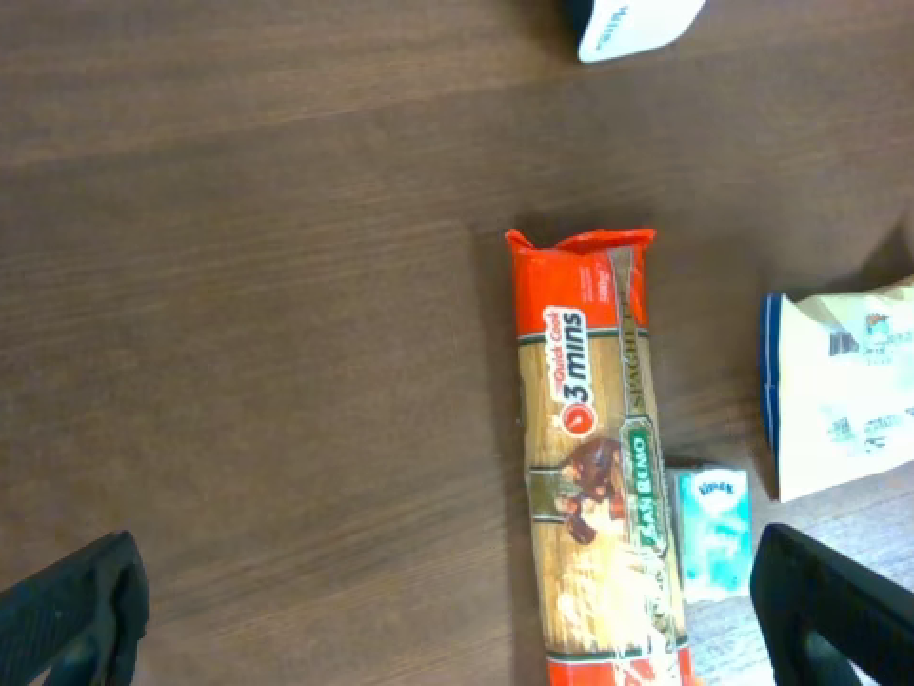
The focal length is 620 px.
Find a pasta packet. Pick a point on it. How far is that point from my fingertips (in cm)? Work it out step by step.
Where the fingertips would meet: pixel (447, 563), depth ≈ 9.5 cm
Pasta packet: pixel (596, 483), depth ≈ 35.2 cm
Ahead = object depth − fingertip depth = 35.2 − 9.5 = 25.7 cm
Right of the fingertips ≈ 8.2 cm
Down from the fingertips ≈ 4.5 cm
Straight-line distance = √(ahead² + right² + down²) = √(25.7² + 8.2² + 4.5²) = 27.3 cm
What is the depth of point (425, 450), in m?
0.37
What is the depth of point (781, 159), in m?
0.45
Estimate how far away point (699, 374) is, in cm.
41.6
